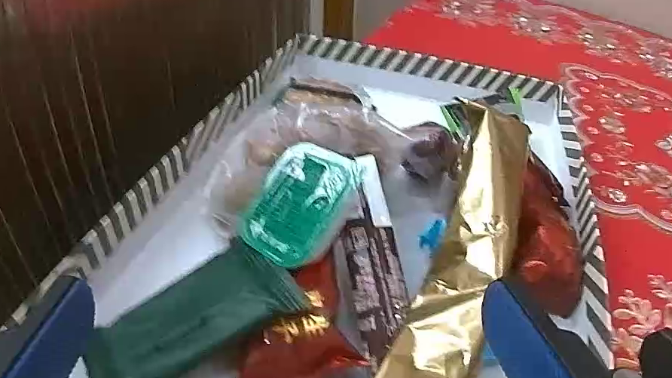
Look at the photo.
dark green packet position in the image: (179,331)
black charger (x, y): not in the image
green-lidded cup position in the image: (300,203)
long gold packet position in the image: (458,293)
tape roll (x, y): not in view
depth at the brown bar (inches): 7
